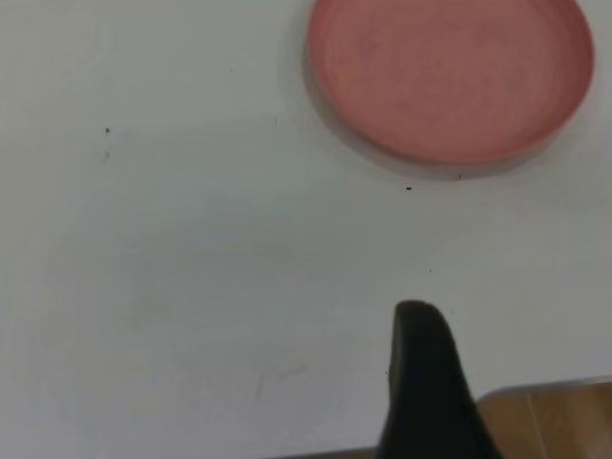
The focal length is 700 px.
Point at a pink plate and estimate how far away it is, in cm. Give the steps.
Location: (452, 51)
Edge pixels: (308, 50), (593, 50)
Size in the image = 593 − 308 = 285 px
Physical size ≈ 20.2 cm
Distance from the camera = focal length × physical size / size in the image = 700 × 20.2 / 285 = 49.6 cm
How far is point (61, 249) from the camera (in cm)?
45.8
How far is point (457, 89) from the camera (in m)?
0.507
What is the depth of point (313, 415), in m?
0.410
